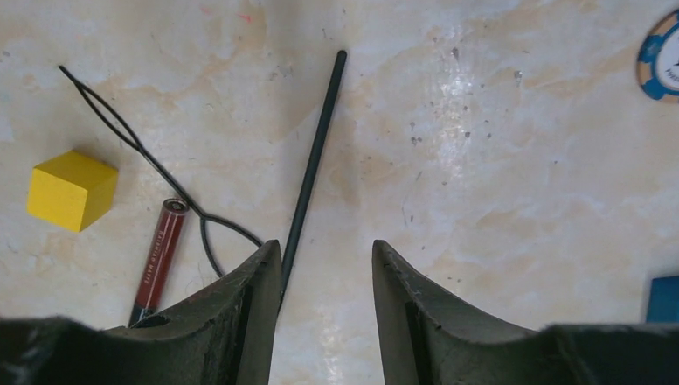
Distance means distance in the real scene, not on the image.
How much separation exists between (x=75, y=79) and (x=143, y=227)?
78 mm

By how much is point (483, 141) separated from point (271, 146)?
10.1 cm

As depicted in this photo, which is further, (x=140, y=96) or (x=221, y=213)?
(x=221, y=213)

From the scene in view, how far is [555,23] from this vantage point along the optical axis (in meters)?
0.158

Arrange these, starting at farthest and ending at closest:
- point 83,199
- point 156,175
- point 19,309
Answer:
point 19,309
point 156,175
point 83,199

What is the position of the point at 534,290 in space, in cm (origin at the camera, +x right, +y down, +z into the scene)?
(10.9, 5.5, 21.0)

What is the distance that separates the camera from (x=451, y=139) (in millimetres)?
178

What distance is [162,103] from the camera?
175 millimetres

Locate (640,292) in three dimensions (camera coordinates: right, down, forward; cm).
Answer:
(16.8, 5.6, 20.9)

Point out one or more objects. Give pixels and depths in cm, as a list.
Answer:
- thin black stick [314, 169]: 18.3 cm

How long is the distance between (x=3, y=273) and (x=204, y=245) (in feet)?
0.408

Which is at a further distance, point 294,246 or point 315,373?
point 315,373

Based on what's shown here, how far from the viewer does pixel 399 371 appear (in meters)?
0.085

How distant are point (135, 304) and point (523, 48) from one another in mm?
234

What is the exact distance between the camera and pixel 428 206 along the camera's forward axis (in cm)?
19.2

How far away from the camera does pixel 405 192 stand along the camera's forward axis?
18.9 cm

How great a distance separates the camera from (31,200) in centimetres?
16.8

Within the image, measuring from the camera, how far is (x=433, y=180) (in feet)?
0.612
